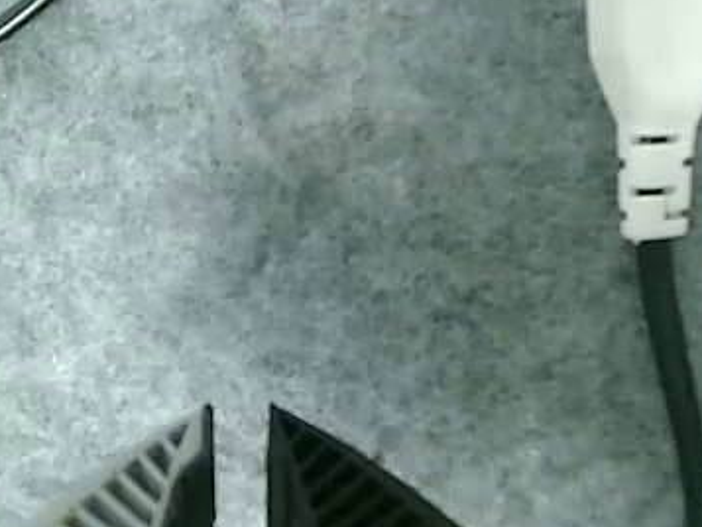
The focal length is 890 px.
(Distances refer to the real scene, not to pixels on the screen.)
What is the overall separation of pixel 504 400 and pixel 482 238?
25 millimetres

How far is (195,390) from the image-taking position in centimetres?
15.2

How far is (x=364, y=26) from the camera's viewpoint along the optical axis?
0.14 metres

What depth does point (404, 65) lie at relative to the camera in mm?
141

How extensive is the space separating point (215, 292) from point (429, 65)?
51mm

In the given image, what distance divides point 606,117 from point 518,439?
5.1 centimetres

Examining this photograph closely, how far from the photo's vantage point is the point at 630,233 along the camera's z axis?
0.13m

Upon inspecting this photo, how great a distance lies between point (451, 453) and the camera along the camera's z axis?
0.14m

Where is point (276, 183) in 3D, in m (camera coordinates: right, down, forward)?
(-0.012, -0.013, 0.147)

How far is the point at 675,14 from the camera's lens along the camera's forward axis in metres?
0.12

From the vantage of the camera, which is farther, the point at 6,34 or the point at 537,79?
the point at 6,34

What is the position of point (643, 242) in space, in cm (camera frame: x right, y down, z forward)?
(4.2, -0.3, 13.1)

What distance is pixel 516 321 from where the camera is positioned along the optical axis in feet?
0.45

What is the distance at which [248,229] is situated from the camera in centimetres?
14.9

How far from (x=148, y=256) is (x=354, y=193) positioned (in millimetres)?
38

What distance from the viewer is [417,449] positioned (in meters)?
0.14

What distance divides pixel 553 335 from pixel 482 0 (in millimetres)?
52

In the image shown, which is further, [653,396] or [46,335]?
[46,335]

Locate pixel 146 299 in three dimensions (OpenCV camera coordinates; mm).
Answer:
(-36, 6, 153)

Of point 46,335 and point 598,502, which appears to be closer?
point 598,502
